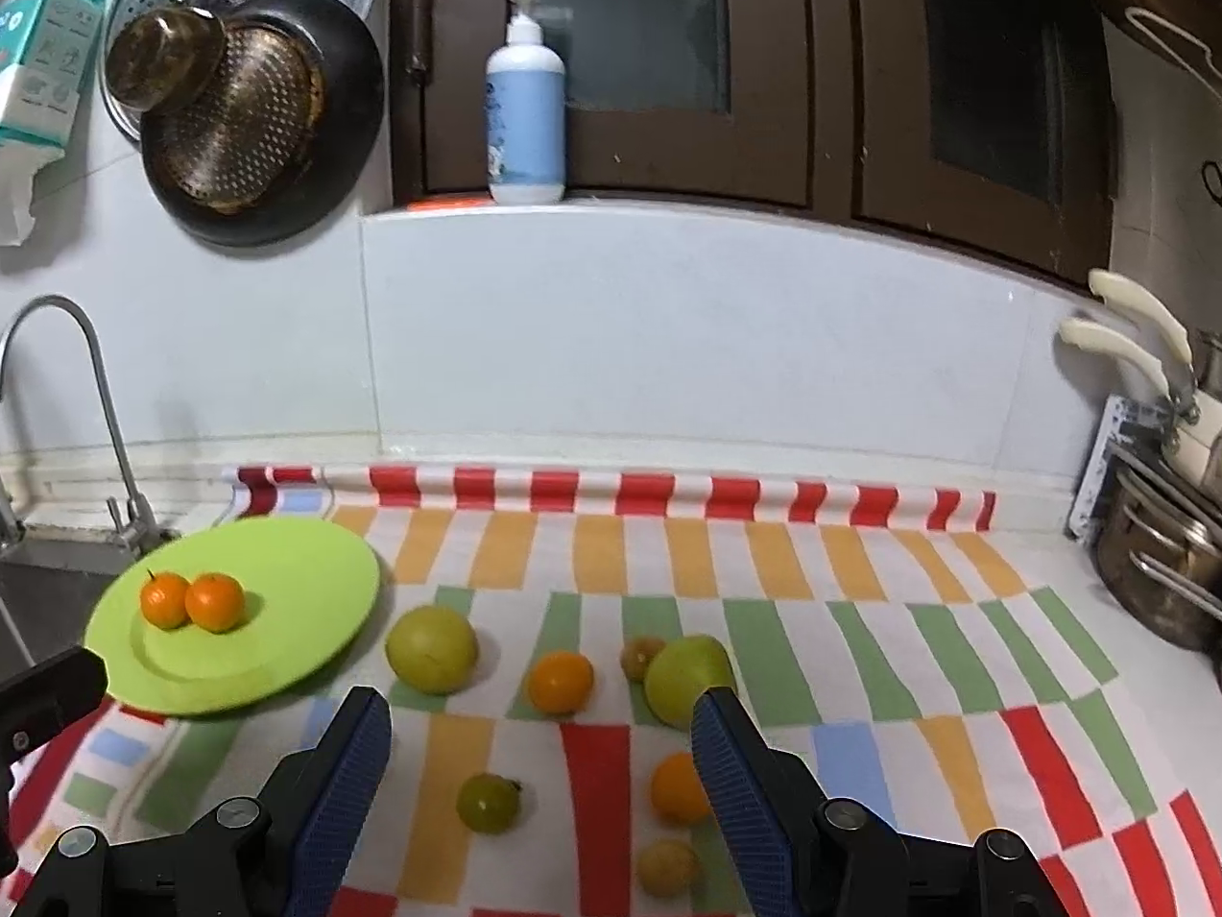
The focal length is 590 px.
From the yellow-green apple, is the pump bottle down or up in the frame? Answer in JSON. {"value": "up"}
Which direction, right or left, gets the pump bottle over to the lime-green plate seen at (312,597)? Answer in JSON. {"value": "left"}
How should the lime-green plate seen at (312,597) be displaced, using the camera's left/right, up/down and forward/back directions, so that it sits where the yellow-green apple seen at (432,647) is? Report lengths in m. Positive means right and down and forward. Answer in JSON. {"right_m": 0.099, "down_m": 0.016, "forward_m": -0.082}
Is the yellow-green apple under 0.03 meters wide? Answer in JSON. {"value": false}
